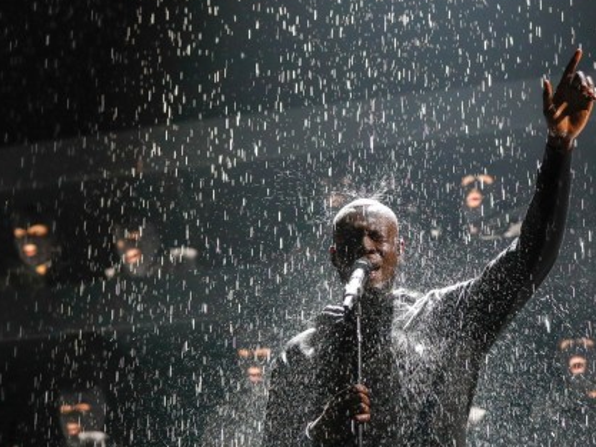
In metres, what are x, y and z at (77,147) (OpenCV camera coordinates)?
(-2.30, -0.79, 12.02)

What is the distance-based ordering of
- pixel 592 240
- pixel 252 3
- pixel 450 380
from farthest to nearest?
1. pixel 592 240
2. pixel 252 3
3. pixel 450 380

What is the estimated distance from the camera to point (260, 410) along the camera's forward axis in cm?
865

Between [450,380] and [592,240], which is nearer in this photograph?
[450,380]

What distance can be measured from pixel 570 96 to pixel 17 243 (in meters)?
8.98

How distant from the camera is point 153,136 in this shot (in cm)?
1156

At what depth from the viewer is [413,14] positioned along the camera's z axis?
7.57 metres

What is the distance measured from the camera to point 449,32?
27.7 ft

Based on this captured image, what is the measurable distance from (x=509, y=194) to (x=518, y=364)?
197 centimetres

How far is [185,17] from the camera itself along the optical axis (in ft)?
26.6

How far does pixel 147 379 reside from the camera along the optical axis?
11.0 m

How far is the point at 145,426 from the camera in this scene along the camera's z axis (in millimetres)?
10338

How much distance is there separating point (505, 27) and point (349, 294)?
19.4 feet

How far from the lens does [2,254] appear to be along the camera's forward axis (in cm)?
1251

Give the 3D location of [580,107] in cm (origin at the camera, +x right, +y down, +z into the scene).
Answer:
(75, -31, 306)

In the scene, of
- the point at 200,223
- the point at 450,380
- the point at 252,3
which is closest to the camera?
the point at 450,380

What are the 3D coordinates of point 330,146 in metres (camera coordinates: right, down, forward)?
(0.30, -0.71, 10.57)

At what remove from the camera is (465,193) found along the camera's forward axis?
31.3 ft

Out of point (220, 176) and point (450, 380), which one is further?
point (220, 176)

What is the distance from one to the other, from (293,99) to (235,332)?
2.23 metres

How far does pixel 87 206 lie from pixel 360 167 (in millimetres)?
3002

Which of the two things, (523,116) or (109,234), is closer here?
(523,116)

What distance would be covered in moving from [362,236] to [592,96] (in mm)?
763
